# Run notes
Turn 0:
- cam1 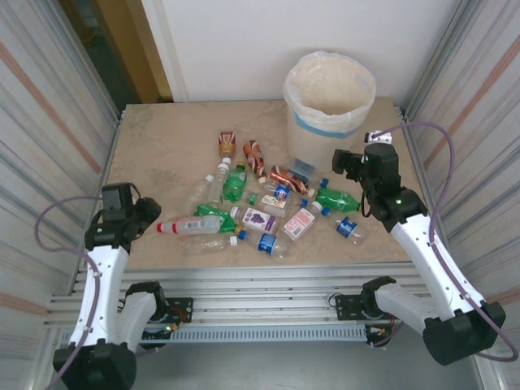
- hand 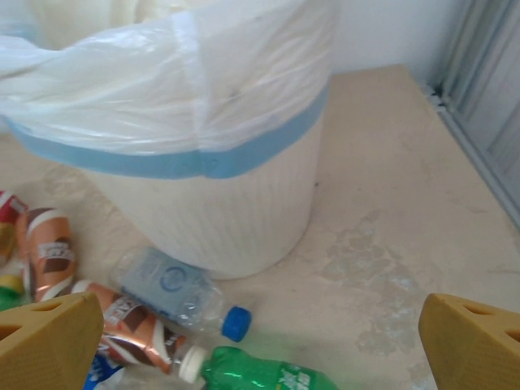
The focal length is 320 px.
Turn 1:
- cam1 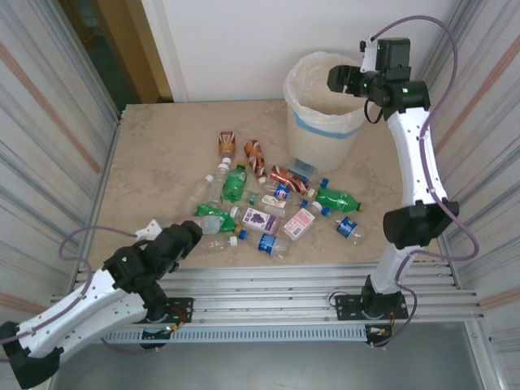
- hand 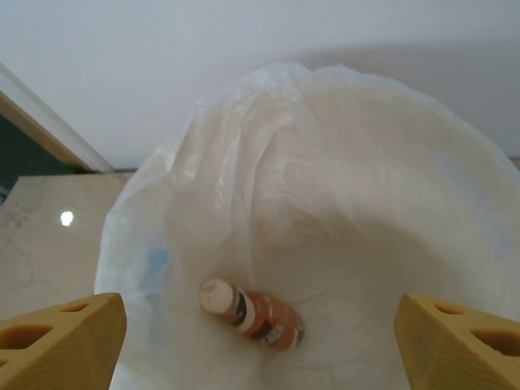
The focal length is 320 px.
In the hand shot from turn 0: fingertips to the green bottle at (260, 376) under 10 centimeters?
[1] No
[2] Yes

1

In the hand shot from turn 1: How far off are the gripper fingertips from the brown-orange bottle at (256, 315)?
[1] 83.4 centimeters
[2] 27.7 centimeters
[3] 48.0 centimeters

2

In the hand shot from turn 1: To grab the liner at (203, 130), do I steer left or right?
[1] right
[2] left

2

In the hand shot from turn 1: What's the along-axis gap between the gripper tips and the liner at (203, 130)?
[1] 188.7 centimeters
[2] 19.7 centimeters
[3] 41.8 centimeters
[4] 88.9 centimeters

2

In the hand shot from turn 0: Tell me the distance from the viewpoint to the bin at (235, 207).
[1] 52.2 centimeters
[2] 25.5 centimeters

2

